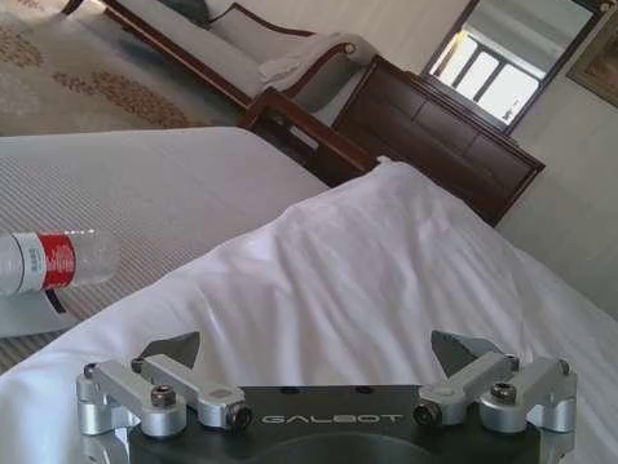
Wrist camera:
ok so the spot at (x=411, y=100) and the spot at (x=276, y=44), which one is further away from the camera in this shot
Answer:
The spot at (x=276, y=44)
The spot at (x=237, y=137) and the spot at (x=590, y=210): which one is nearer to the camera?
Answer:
The spot at (x=237, y=137)
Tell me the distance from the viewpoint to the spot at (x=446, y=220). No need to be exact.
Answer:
4 feet
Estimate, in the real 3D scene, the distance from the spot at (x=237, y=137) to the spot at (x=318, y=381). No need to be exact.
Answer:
4 feet
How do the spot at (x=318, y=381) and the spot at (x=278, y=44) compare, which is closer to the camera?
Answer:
The spot at (x=318, y=381)
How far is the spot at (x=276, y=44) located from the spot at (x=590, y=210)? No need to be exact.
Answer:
8 feet
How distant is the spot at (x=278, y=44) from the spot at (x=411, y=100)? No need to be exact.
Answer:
4 feet
